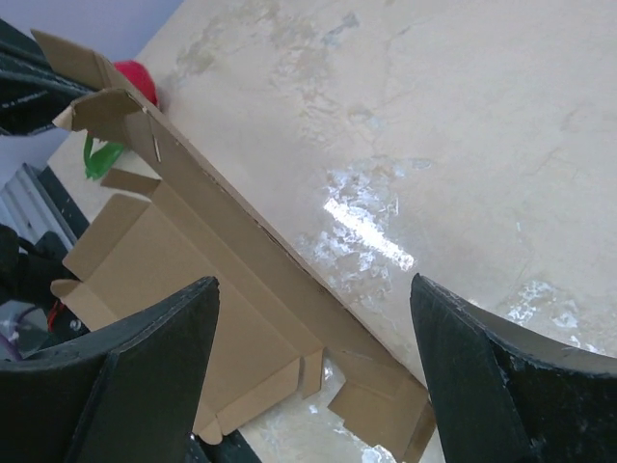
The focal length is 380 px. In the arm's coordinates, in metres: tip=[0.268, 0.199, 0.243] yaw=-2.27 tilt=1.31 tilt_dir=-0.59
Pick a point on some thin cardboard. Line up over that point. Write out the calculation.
Thin cardboard: at (189, 229)
Going straight down, the gripper lands at: (407, 350)
Gap right in the picture ≈ -0.152 m
Gap up in the picture ≈ 0.090 m
Picture right, in the arm's axes = (cos(yaw), sin(yaw)) = (cos(-2.27), sin(-2.27)) = (-0.644, -0.765)
Picture up, in the arm's axes = (-sin(yaw), cos(yaw)) = (0.765, -0.644)
Move = gap right · picture right + gap up · picture up = -0.152 · (-0.644, -0.765) + 0.090 · (0.765, -0.644) = (0.167, 0.058) m
New position = tip + move = (0.268, 0.199) + (0.167, 0.058) = (0.435, 0.257) m
Distance to move = √(0.167² + 0.058²) = 0.177 m
Lined up already (within 0.02 m)? 0.177 ≥ 0.02, so no
